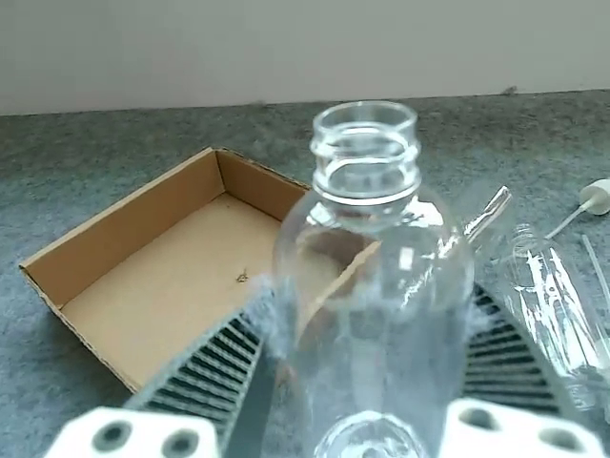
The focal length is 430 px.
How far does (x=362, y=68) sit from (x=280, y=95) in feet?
0.292

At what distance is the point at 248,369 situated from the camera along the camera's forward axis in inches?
3.91

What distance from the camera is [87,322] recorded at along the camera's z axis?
10.31 inches

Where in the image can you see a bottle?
(368, 247)

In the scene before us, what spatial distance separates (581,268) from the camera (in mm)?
284

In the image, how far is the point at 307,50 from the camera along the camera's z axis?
1.394 ft

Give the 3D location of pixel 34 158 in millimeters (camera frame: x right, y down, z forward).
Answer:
(-251, -64, 401)

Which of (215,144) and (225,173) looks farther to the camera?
(215,144)

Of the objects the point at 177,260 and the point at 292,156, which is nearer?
the point at 177,260

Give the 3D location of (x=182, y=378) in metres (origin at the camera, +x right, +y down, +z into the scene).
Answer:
(-0.026, 0.032, 0.092)

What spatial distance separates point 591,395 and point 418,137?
0.251 meters

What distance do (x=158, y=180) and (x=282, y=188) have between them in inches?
3.39

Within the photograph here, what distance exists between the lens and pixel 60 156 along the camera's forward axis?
40.1 centimetres

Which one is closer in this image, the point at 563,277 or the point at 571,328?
the point at 571,328

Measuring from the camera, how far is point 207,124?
434mm

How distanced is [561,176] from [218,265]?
0.285m

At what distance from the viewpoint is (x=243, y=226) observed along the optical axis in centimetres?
32.0

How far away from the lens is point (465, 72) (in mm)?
443
